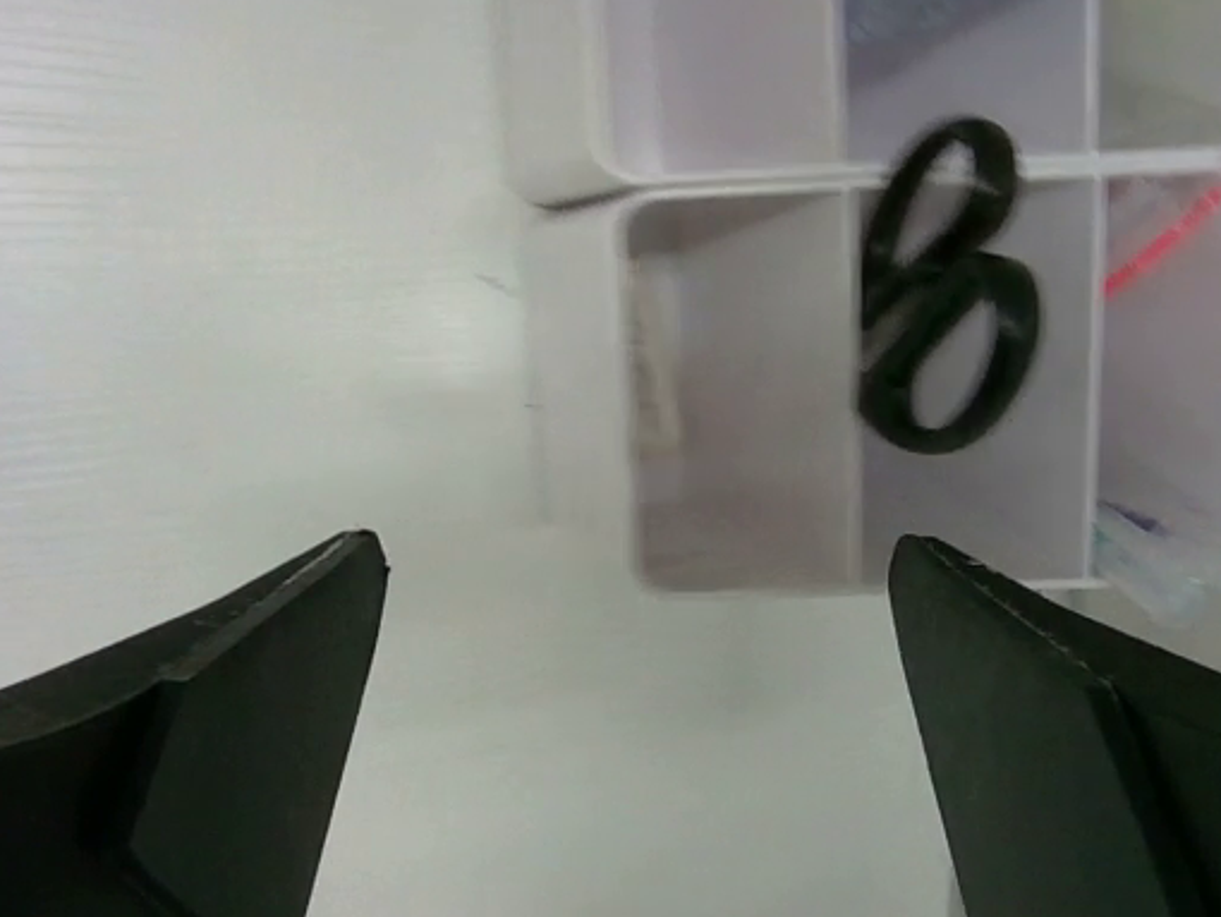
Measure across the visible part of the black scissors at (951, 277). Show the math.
Physical span ≈ 6.5 cm
Opposite edges: (948, 451), (954, 121)
Span in pixels = sqrt((954 - 948)^2 + (451 - 121)^2) = 330 px
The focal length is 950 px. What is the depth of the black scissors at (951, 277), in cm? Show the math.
Depth = focal length * physical span / span in pixels = 950 * 6.5 / 330 = 18.7 cm
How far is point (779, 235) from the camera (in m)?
0.230
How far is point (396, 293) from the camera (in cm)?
25.8
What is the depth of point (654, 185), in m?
0.204
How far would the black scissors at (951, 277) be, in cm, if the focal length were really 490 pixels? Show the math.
Depth = focal length * physical span / span in pixels = 490 * 6.5 / 330 = 9.7 cm
